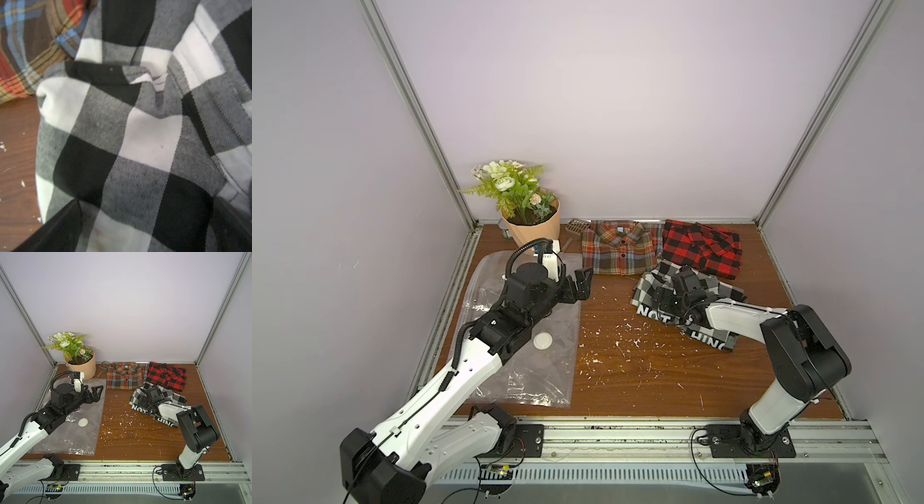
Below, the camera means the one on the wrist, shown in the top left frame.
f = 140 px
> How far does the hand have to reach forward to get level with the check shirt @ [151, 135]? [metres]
approx. 0.025 metres
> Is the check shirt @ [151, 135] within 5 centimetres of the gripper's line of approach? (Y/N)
Y
